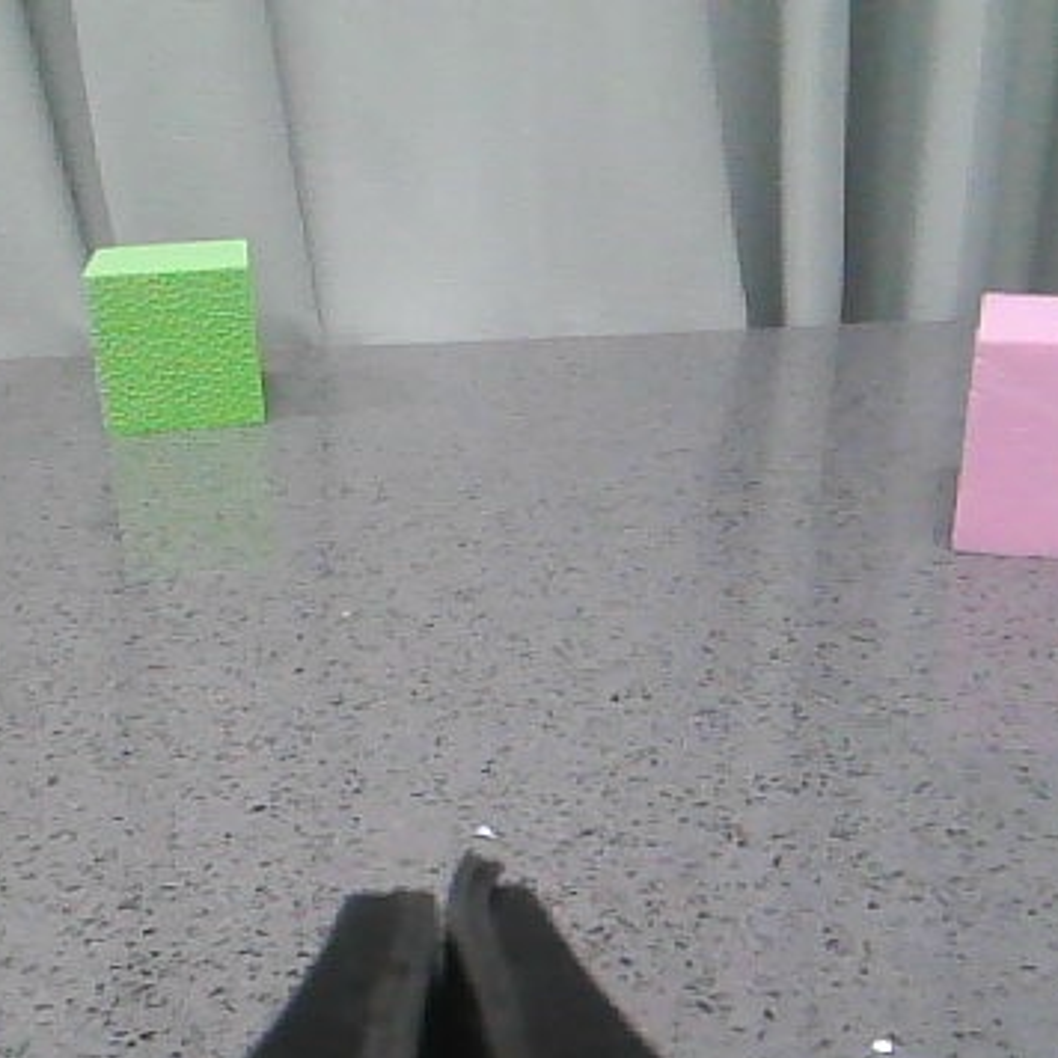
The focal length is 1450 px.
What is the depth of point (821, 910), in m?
0.260
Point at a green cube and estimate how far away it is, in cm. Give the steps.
Pixel: (173, 304)
Edges: (164, 244), (183, 427)
Apparent size = √((183 - 164)² + (427 - 244)²) = 184 px
Physical size ≈ 7.1 cm
Depth = focal length · physical size / apparent size = 1450 · 7.1 / 184 = 56.0 cm
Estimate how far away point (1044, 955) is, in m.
0.246
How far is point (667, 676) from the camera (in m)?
0.348
